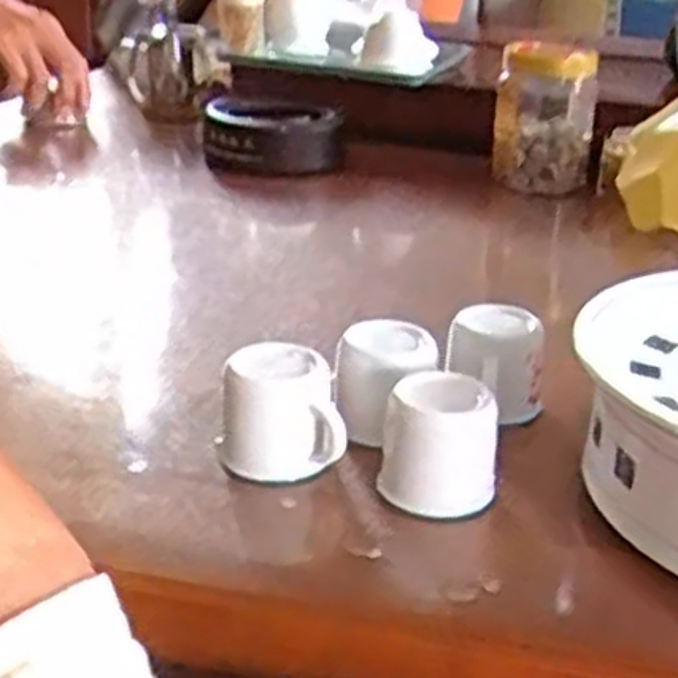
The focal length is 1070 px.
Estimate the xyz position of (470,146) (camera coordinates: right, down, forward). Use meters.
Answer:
(0.131, -0.192, 1.059)

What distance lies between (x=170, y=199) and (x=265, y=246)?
13.1 centimetres

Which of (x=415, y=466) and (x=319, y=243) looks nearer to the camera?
(x=415, y=466)

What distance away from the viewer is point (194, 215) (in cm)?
127.8

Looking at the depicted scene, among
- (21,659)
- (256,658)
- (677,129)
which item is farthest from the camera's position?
(677,129)

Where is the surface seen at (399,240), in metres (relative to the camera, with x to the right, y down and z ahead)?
(0.066, -0.108, 1.173)

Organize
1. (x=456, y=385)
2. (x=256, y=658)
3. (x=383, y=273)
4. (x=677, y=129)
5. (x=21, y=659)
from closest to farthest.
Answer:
(x=21, y=659) < (x=256, y=658) < (x=456, y=385) < (x=677, y=129) < (x=383, y=273)

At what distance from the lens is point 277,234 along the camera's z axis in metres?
1.274

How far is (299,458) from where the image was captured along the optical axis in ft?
1.673

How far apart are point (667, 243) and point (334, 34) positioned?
1.791 feet

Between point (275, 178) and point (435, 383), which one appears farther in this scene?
point (275, 178)

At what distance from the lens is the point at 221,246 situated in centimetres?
127.3

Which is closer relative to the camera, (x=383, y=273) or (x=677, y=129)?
(x=677, y=129)

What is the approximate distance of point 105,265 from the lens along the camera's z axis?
1386mm

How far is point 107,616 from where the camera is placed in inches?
11.60

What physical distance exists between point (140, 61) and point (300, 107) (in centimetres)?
21.7

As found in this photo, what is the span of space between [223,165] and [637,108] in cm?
44.4

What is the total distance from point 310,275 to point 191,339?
0.188 meters

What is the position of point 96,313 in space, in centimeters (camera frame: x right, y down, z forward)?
(-30.8, -3.3, 138.5)

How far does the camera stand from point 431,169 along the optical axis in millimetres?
1110

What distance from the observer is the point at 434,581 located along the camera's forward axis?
45.5 cm

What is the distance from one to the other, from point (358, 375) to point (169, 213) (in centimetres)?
80.0

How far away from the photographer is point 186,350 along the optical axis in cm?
136.3
